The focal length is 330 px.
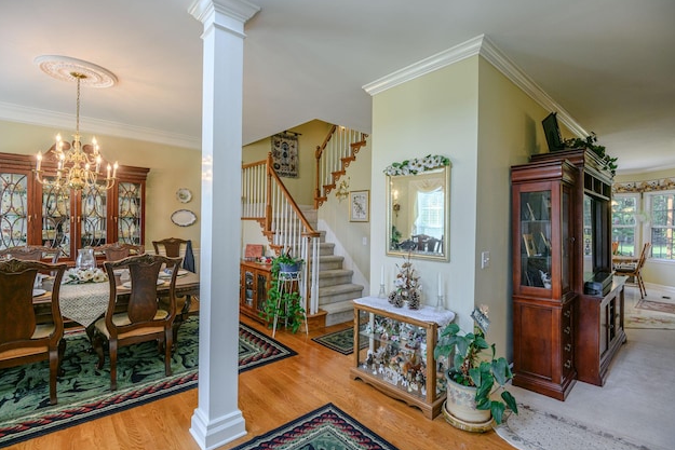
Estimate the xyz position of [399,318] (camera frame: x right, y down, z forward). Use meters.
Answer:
(0.48, 0.74, 2.58)

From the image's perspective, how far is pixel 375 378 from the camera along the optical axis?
2.72m

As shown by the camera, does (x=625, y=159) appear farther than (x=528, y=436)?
Yes

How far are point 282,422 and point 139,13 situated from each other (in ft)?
9.59

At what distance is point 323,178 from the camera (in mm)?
6221

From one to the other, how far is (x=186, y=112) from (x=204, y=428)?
12.1 feet

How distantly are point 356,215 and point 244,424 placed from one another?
11.8ft

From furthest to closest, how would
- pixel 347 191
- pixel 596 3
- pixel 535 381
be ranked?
1. pixel 347 191
2. pixel 535 381
3. pixel 596 3

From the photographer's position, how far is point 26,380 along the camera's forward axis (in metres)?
2.72

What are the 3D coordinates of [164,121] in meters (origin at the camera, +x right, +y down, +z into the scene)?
(-2.43, -1.46, 4.63)

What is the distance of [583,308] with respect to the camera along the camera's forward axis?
3.03 meters

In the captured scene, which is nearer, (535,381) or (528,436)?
(528,436)

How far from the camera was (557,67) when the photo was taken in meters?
2.85

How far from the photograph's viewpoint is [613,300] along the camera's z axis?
357cm

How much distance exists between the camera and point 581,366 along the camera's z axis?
2975mm

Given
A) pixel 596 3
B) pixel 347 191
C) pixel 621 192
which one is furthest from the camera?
pixel 621 192

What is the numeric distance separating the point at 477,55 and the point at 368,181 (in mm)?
2772

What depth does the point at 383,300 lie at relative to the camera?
2.90 meters

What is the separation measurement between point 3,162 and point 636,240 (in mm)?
11251

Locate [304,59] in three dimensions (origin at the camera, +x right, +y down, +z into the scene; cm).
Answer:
(-29, -141, 282)

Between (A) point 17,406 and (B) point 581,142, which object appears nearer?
(A) point 17,406

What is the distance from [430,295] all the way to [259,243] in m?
3.13

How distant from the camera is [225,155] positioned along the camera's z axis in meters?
2.00
